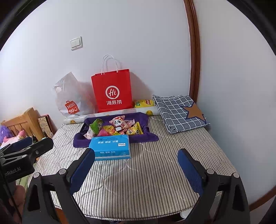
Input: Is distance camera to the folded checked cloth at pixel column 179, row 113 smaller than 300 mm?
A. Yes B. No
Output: B. No
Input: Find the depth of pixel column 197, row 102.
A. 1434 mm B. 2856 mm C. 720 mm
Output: C. 720 mm
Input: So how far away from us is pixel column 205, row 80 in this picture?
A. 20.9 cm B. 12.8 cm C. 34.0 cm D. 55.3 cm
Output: D. 55.3 cm
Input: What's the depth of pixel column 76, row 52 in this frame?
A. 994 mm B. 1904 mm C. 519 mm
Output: C. 519 mm
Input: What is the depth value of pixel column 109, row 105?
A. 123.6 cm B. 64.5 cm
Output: B. 64.5 cm
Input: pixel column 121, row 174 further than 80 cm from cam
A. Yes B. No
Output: B. No
